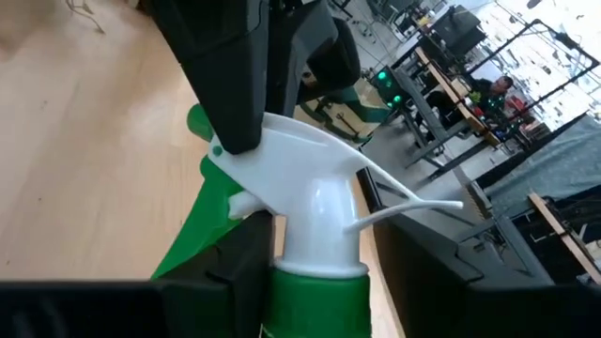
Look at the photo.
Which one's further back, pixel <476, 148> or pixel <110, 152>? Format: JSON Answer: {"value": "pixel <476, 148>"}
Depth check: is pixel <34, 148> in front of pixel <530, 42> from the camera's point of view? Format: JSON Answer: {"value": true}
Need depth of pixel <468, 133> from the camera. (in feet) Format: JSON Answer: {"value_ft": 12.8}
Estimate depth: pixel <503, 43>. (in feet) Format: JSON Answer: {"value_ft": 12.5}
How far apart are pixel <572, 77> and pixel <530, 42> in real space, point to point? (in feet) Format: JSON Answer: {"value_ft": 2.0}
